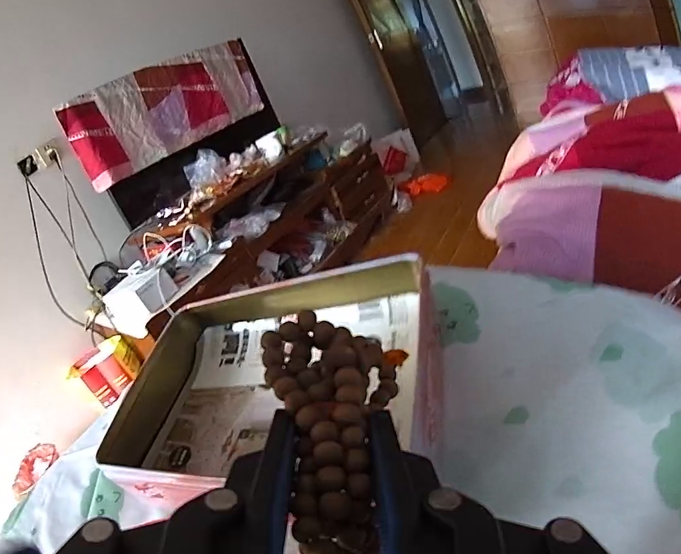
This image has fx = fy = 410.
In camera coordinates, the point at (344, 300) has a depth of 0.28 m.
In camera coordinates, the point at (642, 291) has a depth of 0.30 m.
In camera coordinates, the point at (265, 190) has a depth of 1.61 m.
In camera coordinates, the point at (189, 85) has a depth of 1.43 m.
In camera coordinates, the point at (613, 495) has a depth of 0.12 m.
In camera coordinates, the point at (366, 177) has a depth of 1.90 m.
